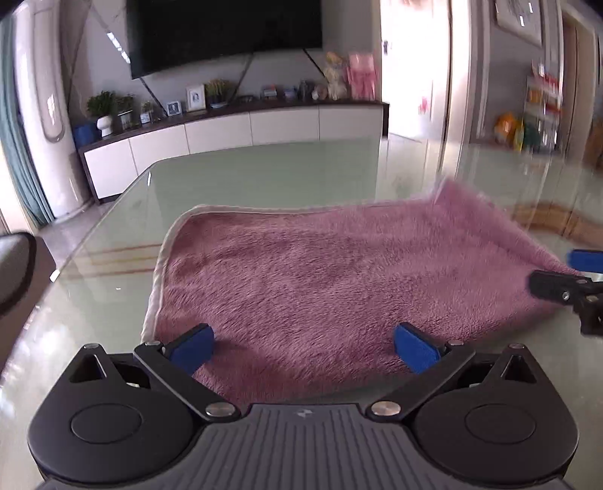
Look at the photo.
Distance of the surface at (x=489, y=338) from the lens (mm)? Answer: The surface at (x=489, y=338) is at a depth of 135mm.
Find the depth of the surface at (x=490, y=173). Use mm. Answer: The camera sees the surface at (x=490, y=173) at a depth of 414mm.
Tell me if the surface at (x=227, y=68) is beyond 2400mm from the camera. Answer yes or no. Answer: no
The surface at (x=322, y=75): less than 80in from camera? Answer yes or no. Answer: yes
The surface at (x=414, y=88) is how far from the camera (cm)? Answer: In this image, the depth of the surface at (x=414, y=88) is roughly 208.0cm.
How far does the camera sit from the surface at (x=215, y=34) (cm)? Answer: In this image, the depth of the surface at (x=215, y=34) is roughly 123.4cm.
